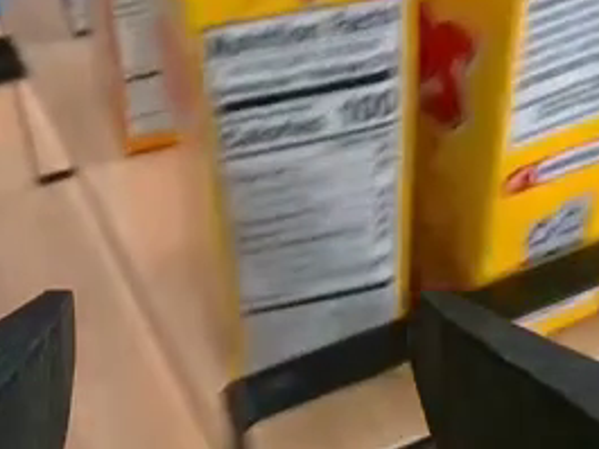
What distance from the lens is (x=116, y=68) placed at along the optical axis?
0.265 meters

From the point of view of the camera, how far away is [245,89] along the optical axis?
0.130 meters

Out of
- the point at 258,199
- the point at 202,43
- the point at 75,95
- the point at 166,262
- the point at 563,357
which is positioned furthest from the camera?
the point at 75,95

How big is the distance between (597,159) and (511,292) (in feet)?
0.113

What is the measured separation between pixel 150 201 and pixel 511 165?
0.453 feet

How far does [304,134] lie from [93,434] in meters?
0.267

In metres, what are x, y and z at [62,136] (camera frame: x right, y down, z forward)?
(-0.100, -0.037, 0.296)

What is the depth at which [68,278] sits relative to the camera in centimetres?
44.7

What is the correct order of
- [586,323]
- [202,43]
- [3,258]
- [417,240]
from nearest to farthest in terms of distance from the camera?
1. [202,43]
2. [417,240]
3. [586,323]
4. [3,258]

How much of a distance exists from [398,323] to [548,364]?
0.084m

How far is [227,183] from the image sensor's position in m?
0.141

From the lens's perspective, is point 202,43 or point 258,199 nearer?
point 202,43

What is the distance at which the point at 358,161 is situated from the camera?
146mm

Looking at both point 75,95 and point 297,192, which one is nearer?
point 297,192

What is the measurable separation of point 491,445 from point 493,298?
0.090m

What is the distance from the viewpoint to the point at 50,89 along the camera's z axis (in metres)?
0.333

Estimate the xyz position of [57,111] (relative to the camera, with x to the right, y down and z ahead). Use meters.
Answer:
(-0.108, -0.050, 0.313)

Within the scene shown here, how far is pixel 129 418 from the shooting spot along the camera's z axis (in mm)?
362

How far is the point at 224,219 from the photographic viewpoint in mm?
147

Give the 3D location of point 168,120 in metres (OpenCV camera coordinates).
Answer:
(-0.051, -0.040, 0.277)

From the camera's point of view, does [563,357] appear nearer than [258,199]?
Yes

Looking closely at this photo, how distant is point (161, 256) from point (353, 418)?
85 mm

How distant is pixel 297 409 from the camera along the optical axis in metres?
0.148
